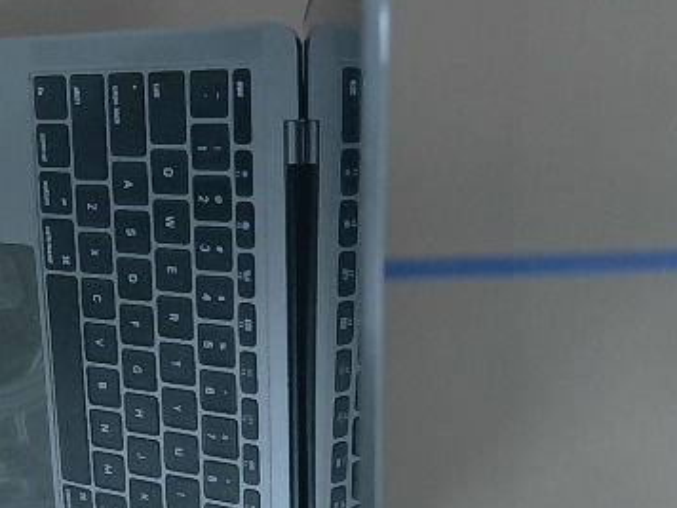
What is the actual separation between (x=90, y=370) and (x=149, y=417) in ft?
0.111

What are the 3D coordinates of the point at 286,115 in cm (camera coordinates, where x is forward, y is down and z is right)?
(32.2, -5.0, -1.9)

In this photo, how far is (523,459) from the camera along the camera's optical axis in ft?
1.432

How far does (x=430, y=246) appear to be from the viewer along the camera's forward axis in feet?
1.360

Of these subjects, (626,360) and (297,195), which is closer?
(297,195)

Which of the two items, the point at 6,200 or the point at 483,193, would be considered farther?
the point at 483,193

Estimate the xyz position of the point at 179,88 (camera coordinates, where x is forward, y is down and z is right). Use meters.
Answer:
(0.341, -0.063, -0.061)

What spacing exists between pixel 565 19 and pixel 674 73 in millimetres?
54

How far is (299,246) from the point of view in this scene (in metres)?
0.327

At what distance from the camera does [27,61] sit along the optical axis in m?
0.371

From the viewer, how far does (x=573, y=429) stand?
0.434 metres

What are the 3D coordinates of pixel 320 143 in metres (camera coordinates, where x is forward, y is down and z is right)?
(0.317, -0.039, -0.007)

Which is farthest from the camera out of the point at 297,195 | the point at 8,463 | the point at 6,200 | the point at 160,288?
the point at 8,463

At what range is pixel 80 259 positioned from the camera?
0.368m

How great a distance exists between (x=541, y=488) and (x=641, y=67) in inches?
8.06

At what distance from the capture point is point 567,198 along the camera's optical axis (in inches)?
16.20

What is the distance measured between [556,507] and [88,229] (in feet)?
0.871

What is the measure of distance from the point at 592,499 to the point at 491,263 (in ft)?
0.438

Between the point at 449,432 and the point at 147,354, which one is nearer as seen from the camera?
the point at 147,354

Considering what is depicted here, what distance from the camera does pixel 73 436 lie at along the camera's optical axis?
388 millimetres

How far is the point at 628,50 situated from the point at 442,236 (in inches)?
4.46

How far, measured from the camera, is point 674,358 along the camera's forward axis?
427 mm

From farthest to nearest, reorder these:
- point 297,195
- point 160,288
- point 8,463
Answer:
point 8,463 > point 160,288 > point 297,195
